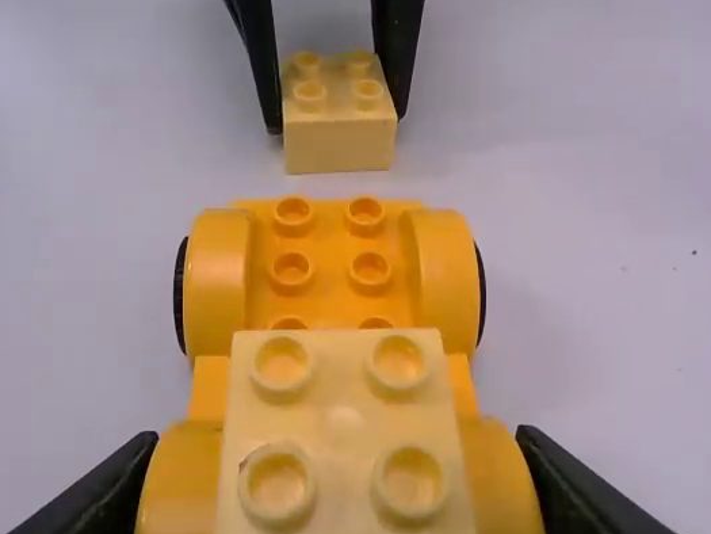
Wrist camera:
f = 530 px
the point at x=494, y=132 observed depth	0.181m
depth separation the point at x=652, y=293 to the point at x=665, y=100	0.058m
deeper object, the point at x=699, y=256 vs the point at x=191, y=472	the point at x=699, y=256
